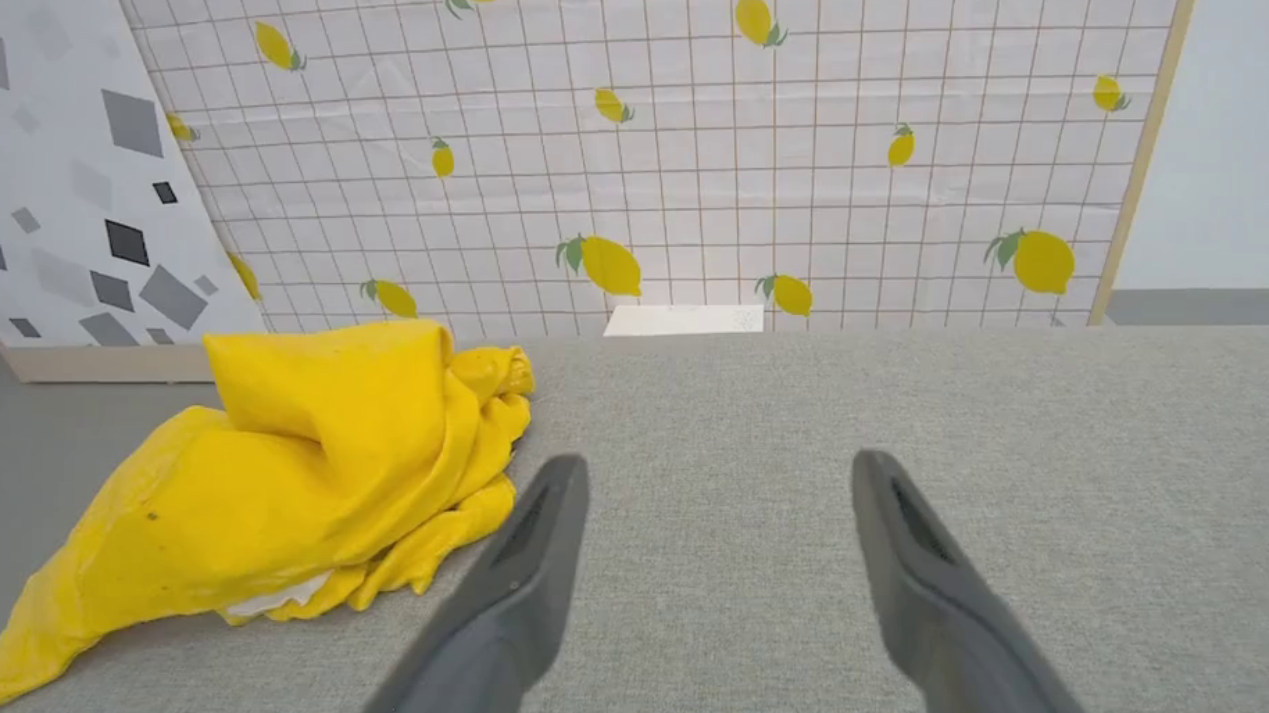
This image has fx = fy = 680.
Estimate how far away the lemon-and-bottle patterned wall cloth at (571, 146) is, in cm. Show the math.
True span: about 123.8 cm
Opposite edges: (183, 146), (1137, 146)
Span in the image = 1137 - 183 = 954 px
Distance from the camera = focal length * true span / span in the image = 680 * 123.8 / 954 = 88.2 cm
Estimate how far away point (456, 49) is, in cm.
80.7
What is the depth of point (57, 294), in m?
1.062
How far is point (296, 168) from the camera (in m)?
0.910
